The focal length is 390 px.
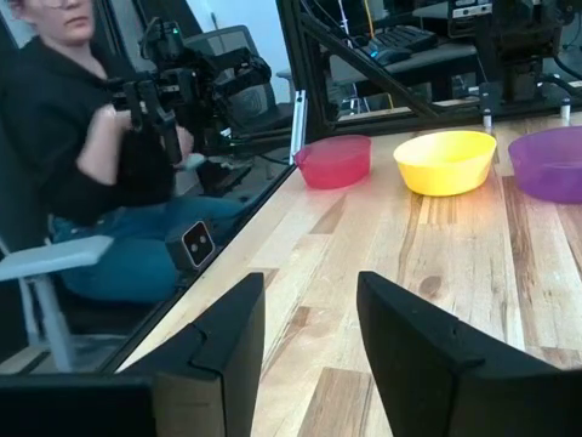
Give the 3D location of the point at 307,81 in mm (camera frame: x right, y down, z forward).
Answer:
(32, -267, 774)

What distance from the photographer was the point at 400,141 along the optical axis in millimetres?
705

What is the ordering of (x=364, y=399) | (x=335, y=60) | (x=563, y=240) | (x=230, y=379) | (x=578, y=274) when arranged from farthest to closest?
(x=335, y=60) > (x=563, y=240) > (x=578, y=274) > (x=364, y=399) > (x=230, y=379)

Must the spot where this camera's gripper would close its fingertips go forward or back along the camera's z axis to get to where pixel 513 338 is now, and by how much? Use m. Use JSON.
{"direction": "forward", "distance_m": 0.171}

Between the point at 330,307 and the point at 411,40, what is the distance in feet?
3.525

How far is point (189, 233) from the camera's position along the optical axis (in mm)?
444

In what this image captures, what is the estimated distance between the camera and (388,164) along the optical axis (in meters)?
0.620

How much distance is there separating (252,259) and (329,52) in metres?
0.492

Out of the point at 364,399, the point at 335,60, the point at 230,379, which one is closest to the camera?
the point at 230,379

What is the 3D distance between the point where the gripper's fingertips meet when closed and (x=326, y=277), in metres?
0.291

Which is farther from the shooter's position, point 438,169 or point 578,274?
point 438,169

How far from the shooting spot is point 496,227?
40.4cm

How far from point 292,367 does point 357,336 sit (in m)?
0.057

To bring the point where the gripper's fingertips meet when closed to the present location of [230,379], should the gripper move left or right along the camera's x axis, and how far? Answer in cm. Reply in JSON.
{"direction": "left", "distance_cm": 1.7}

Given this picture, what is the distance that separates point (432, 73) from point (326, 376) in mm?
1003

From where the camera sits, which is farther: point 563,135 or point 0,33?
point 0,33

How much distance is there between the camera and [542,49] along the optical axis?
588 mm

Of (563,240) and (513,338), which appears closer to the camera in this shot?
(513,338)

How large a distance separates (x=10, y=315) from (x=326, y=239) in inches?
58.15

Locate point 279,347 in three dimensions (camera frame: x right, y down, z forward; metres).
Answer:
(-0.010, 0.107, 0.325)

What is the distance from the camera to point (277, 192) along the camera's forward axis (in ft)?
2.046

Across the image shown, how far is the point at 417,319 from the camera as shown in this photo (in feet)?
0.247

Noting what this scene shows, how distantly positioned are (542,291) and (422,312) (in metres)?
0.293

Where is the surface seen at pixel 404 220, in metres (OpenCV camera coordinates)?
(0.130, 0.002, 0.458)

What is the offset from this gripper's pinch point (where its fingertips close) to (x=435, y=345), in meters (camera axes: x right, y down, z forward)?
(0.017, 0.002, -0.044)

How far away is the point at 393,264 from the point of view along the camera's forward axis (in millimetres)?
389

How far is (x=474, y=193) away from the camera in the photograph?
1.557 ft
